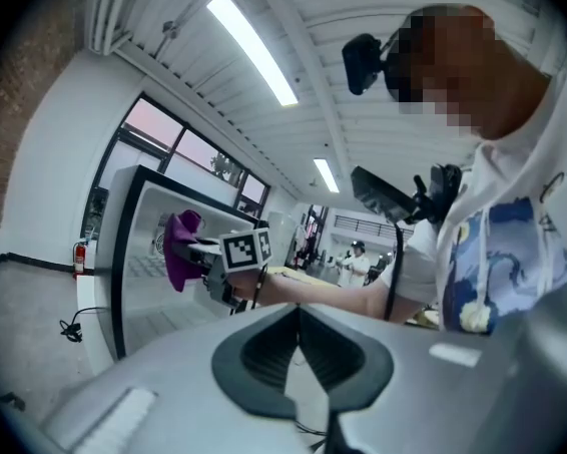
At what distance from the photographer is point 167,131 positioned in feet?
5.672

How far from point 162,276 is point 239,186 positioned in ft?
10.130

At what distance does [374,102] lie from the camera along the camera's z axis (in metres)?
1.088

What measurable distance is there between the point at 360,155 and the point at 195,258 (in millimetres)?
2409

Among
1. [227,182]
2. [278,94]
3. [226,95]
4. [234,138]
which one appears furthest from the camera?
[227,182]

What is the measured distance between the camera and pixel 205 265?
0.250 meters

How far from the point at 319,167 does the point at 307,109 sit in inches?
31.89

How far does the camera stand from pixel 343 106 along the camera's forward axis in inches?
50.55

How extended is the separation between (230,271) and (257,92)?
6.685 ft

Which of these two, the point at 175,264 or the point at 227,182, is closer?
the point at 175,264

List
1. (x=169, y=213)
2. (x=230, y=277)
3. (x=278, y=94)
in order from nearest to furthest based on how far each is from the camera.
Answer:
1. (x=230, y=277)
2. (x=169, y=213)
3. (x=278, y=94)

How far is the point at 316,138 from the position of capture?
1973mm

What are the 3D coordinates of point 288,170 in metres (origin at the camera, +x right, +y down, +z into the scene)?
(0.094, -1.260, 3.285)

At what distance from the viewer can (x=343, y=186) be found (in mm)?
2975

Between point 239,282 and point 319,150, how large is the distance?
2.442 metres

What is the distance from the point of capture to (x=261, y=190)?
3738 mm

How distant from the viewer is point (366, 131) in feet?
4.918

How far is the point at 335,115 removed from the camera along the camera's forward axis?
1.344 m

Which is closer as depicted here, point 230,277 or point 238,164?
point 230,277

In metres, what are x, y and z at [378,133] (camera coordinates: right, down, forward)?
(1.105, -1.120, 1.446)

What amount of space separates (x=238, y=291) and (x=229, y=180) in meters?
3.012

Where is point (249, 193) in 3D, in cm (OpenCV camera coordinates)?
(-77.7, -76.5, 343.5)

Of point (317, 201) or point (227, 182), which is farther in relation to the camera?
point (317, 201)
